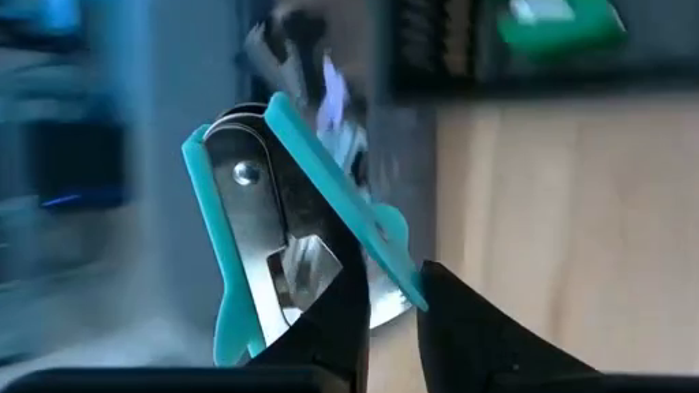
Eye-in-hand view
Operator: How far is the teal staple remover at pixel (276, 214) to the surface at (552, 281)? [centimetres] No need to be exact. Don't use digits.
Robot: Thirteen centimetres
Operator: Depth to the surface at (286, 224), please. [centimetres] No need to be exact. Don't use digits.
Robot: Eleven centimetres
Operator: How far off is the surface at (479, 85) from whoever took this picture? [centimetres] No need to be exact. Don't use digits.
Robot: Twenty centimetres
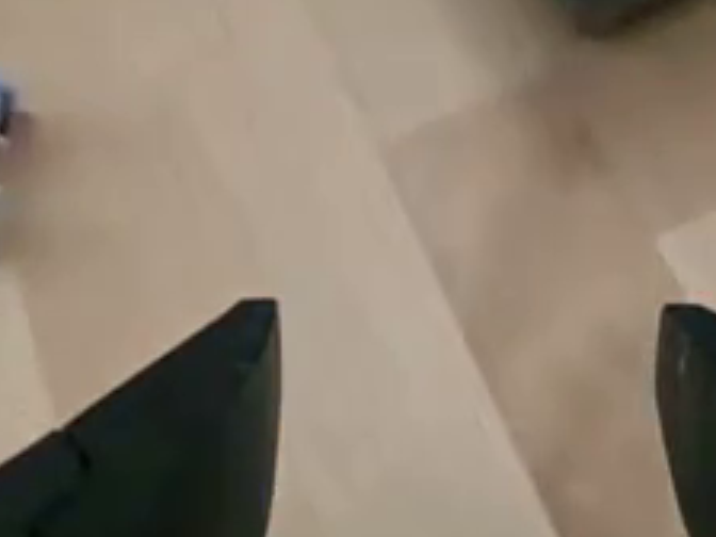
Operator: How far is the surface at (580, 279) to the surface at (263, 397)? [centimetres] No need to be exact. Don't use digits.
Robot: Fifteen centimetres
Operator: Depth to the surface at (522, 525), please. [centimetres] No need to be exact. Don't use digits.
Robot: Twenty-two centimetres
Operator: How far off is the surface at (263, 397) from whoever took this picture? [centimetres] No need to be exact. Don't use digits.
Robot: Nine centimetres
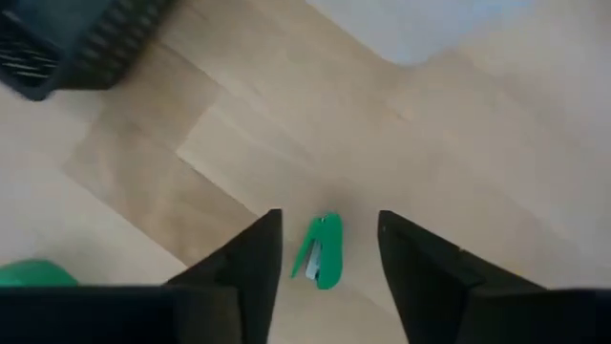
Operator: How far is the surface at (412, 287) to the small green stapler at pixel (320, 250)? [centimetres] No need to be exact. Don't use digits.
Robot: Nine centimetres
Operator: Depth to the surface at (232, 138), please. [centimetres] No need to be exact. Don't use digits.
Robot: Eighteen centimetres
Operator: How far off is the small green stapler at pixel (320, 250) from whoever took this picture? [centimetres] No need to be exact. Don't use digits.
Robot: Seventeen centimetres
